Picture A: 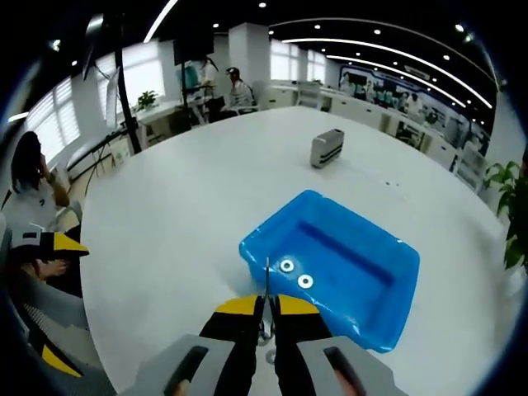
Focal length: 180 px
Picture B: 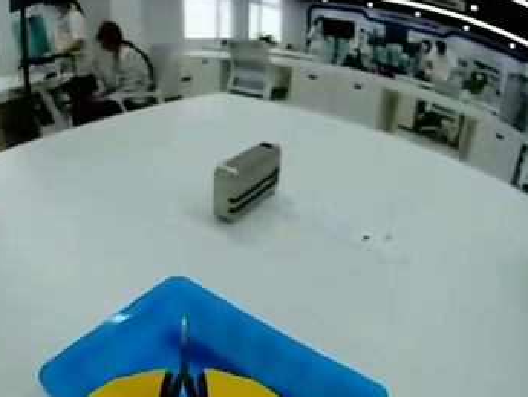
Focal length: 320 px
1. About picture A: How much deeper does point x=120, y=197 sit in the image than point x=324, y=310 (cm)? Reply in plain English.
Along the optical axis, point x=120, y=197 lies beyond point x=324, y=310 by 17.7 cm.
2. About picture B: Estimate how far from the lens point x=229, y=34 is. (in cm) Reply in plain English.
The scene depth at point x=229, y=34 is 565.6 cm.
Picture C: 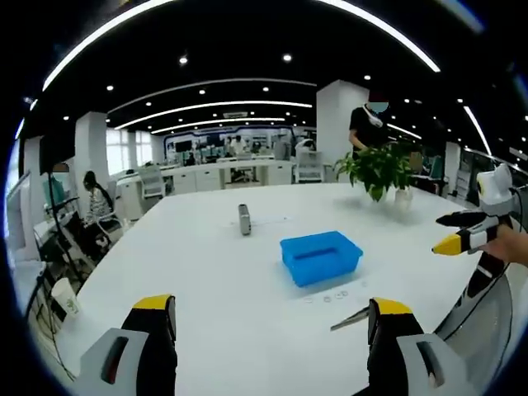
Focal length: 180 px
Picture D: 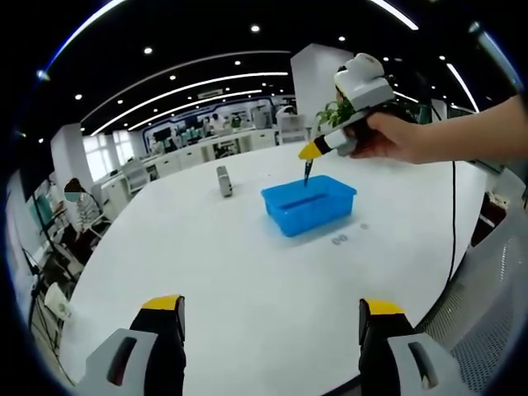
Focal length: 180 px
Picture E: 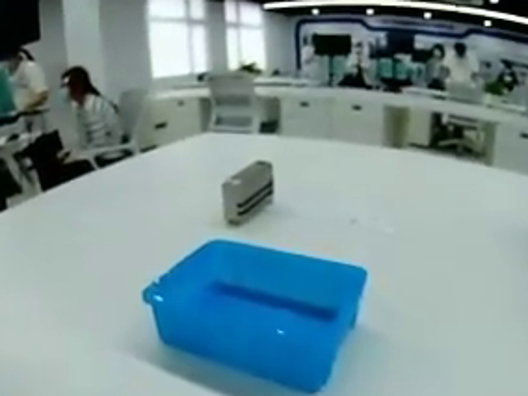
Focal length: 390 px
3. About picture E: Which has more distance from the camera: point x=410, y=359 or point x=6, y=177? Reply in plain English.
Of point x=6, y=177 and point x=410, y=359, the more distant from the viewpoint is point x=6, y=177.
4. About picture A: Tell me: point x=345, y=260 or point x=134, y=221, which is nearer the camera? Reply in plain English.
Comparing point x=345, y=260 with point x=134, y=221, the nearer to the camera is point x=345, y=260.
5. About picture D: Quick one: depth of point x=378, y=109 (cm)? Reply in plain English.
Looking through the camera, point x=378, y=109 is about 16.3 cm away.
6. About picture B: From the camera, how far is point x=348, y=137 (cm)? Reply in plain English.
The distance from the camera to point x=348, y=137 comes out to 76.9 cm.
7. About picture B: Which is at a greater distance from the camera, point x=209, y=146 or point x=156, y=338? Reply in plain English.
In terms of distance to the camera, between point x=209, y=146 and point x=156, y=338 the larger belongs to point x=209, y=146.
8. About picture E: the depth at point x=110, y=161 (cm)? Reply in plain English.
The depth of point x=110, y=161 is 228.1 cm.
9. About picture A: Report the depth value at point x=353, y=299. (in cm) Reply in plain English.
The estimated depth of point x=353, y=299 from the camera is 15.8 cm.
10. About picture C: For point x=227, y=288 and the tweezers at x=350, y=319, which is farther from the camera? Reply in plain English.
For point x=227, y=288 versus the tweezers at x=350, y=319, the deeper object is point x=227, y=288.
